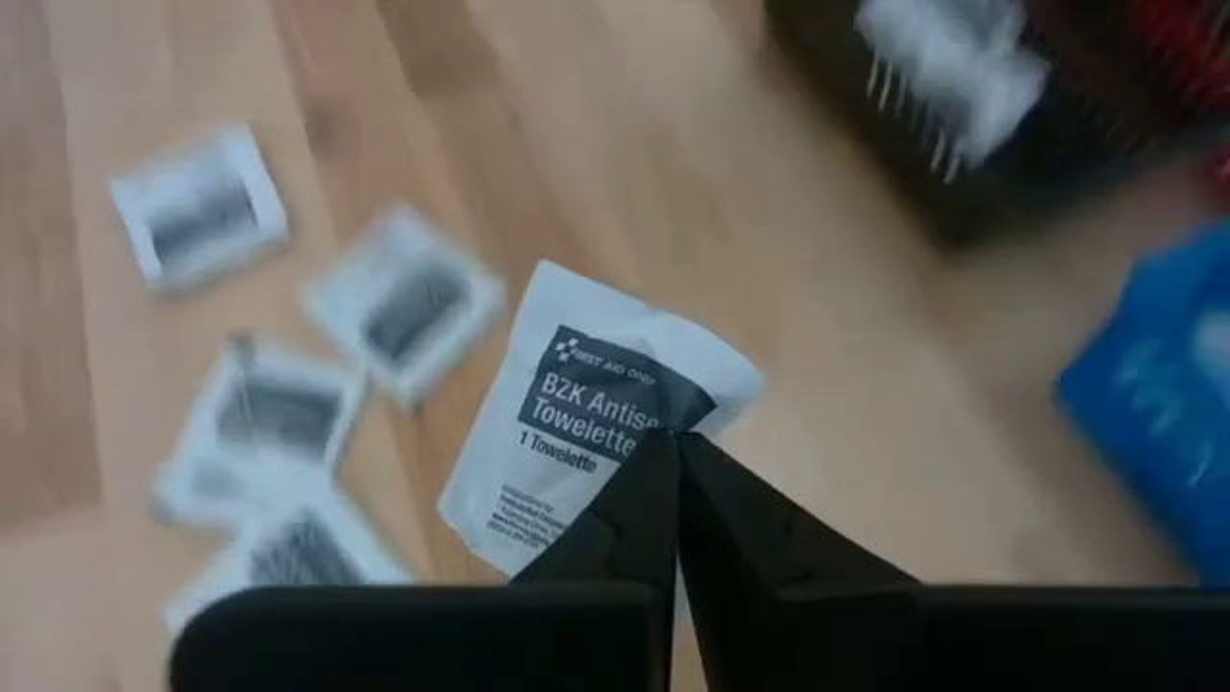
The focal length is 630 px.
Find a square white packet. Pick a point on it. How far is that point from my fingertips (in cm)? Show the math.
Where the fingertips would meet: pixel (680, 455), depth ≈ 10.9 cm
Square white packet: pixel (408, 300), depth ≈ 20.3 cm
Forward = object depth − fingertip depth = 20.3 − 10.9 = 9.4 cm
Right of the fingertips ≈ -7.9 cm
Down from the fingertips ≈ -3.4 cm
Distance = √(forward² + right² + down²) = √(9.4² + (-7.9)² + (-3.4)²) = 12.7 cm
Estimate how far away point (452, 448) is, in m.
0.18
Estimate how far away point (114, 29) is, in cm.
25.2
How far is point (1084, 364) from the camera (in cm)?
18.3
